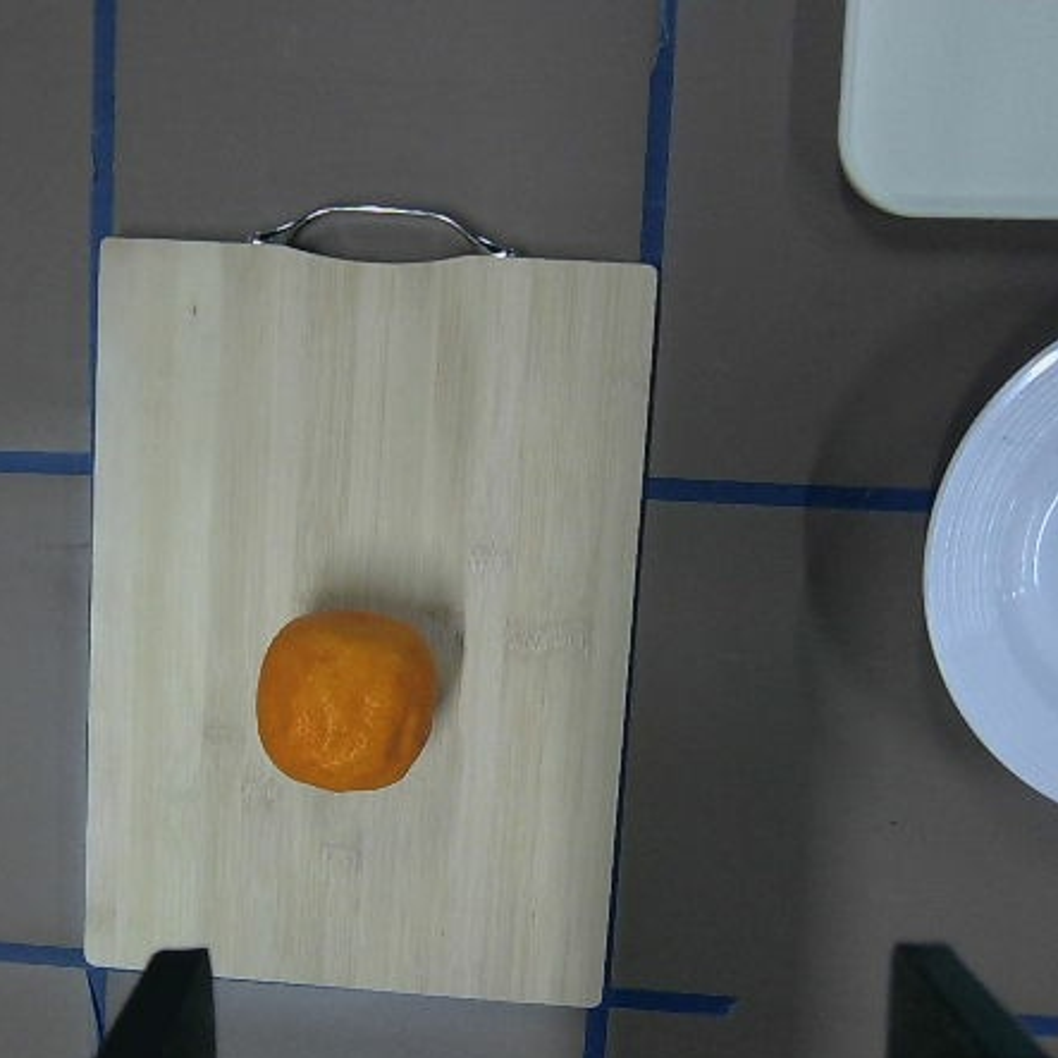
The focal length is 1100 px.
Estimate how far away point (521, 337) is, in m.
0.474
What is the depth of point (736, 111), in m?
0.462
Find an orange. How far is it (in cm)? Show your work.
Position in the image: (347, 698)
Opposite edges: (259, 673), (436, 724)
Span in pixels = √((436 - 259)² + (724 - 673)²) = 184 px
True span ≈ 7.5 cm
Distance = focal length × true span / span in pixels = 1100 × 7.5 / 184 = 44.8 cm
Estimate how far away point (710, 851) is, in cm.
50.5
